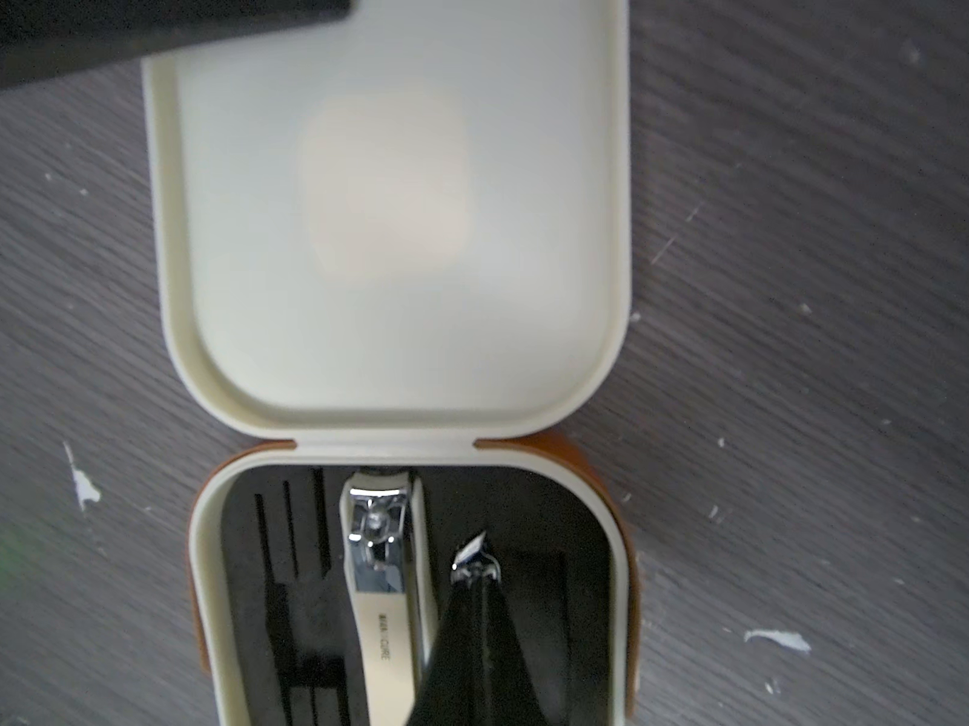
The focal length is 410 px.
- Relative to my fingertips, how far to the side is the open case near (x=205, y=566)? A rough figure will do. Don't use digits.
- seventy-seven millimetres to the left
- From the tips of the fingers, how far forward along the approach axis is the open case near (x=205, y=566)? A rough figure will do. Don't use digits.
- twelve millimetres
